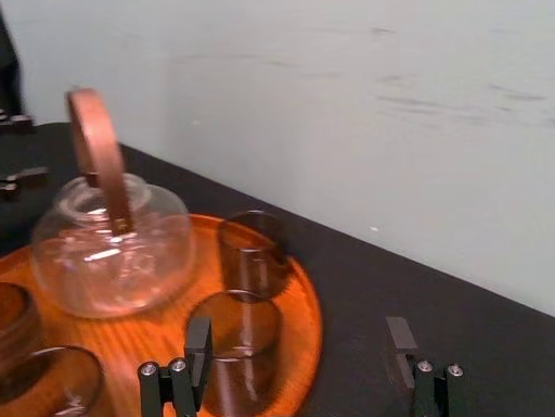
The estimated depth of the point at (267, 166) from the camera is 551 millimetres.
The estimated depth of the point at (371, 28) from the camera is 390 millimetres.
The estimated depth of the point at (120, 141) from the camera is 765 millimetres.
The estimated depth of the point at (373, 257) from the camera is 450 millimetres.
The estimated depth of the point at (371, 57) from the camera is 401 millimetres.
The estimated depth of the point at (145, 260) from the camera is 352 millimetres.
